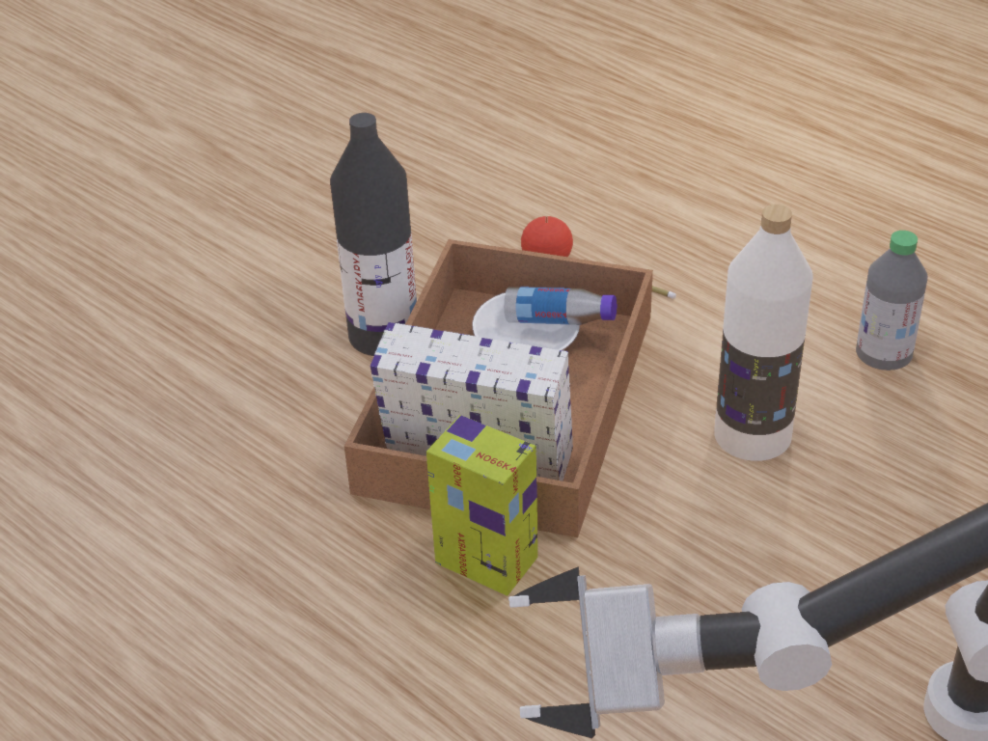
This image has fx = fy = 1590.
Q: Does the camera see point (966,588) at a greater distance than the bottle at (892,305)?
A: No.
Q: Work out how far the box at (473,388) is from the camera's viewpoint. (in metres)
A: 1.65 meters.
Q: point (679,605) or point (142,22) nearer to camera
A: Point (679,605).
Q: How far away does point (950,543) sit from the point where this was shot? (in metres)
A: 1.31 meters.
